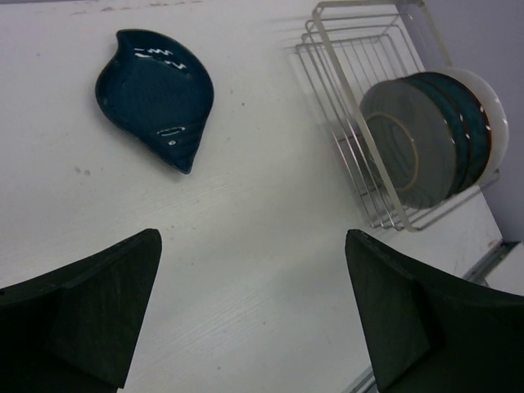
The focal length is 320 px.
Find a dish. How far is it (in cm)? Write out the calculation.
Pixel: (153, 90)
Edges: (101, 73), (206, 117)
Size in the image = √((206 − 101)² + (117 − 73)²) = 114 px
True size ≈ 14.3 cm
Distance from the camera = focal length × true size / size in the image = 320 × 14.3 / 114 = 40.1 cm
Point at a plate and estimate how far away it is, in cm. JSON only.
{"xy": [472, 81], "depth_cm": 46.9}
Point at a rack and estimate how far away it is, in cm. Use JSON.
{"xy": [359, 44], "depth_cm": 69.4}
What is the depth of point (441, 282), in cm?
8.3
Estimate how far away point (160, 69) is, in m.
0.441
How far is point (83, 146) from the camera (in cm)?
41.0
